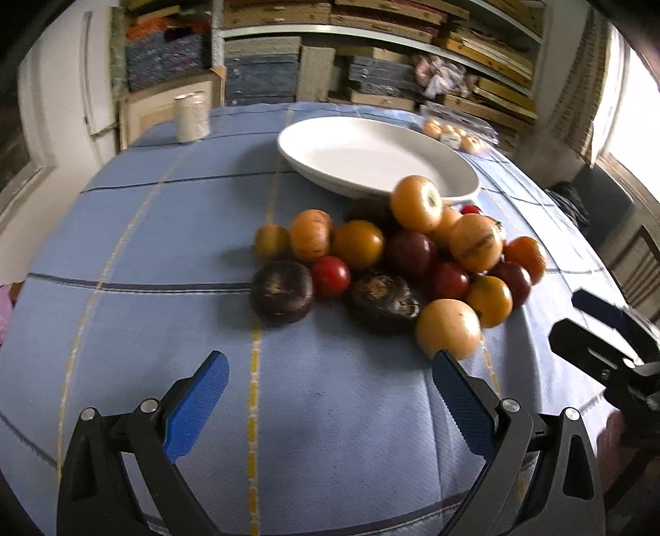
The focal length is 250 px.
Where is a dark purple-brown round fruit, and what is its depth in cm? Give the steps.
Location: (283, 287)
Edges: (250, 292), (313, 292)
Apparent size = 313 − 250 = 63 px
Physical size ≈ 3.9 cm
Depth = focal length × physical size / apparent size = 250 × 3.9 / 63 = 15.5 cm
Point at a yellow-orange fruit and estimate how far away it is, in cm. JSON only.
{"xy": [475, 243], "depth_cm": 15.3}
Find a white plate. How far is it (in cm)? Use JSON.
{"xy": [354, 157], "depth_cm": 31.4}
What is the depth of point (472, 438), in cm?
6.7
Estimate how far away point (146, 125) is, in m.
0.898
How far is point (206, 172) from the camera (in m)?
0.276
